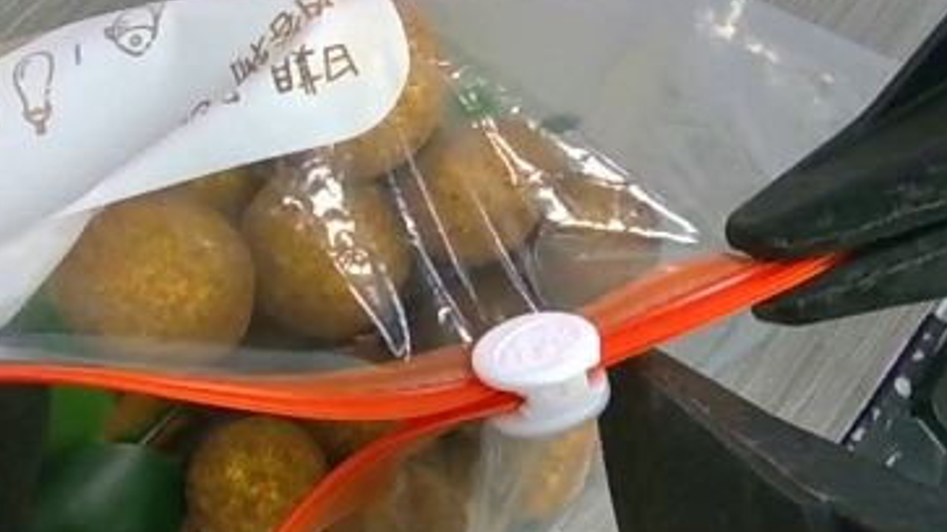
Question: In a mirrored, selfie-style preview of this shot, which way from the green leaf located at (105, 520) is the white slider: right or left?
Answer: left

Question: If this photo were printed as a transparency, would the green leaf appear on the left or right when viewed face-up?
Answer: left

Question: If x-coordinates increased from the right edge toward the left edge, would the white slider have a higher x-coordinate than the yellow fruit located at (157, 277)?
Answer: no

Question: Would the green leaf have a smaller row number than the white slider in an image array where row 0 is the top?
Answer: no

Question: If pixel rows were numbered from the bottom of the photo upward, which of the yellow fruit located at (157, 277) or the green leaf would sit on a higher-numbered row?
Answer: the yellow fruit

